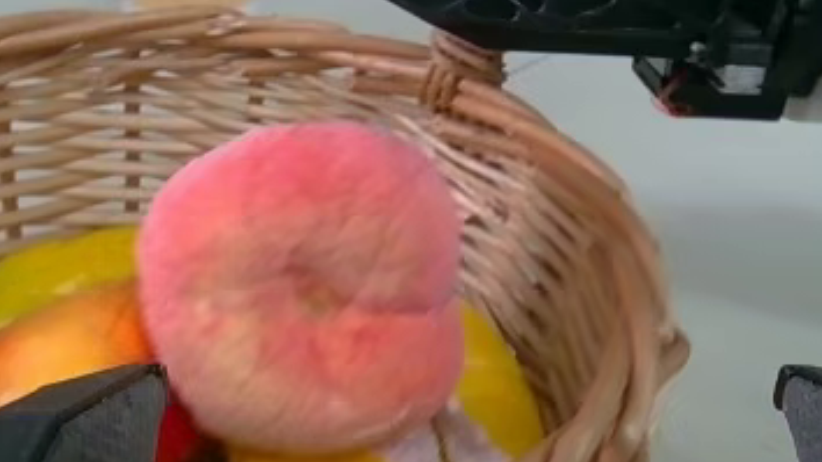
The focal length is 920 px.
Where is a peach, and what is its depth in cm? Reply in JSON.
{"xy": [300, 251], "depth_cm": 15.8}
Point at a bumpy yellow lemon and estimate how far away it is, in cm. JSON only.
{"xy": [31, 279], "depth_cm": 24.7}
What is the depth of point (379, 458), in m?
0.18
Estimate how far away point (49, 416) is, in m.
0.08
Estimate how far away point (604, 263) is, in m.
0.18
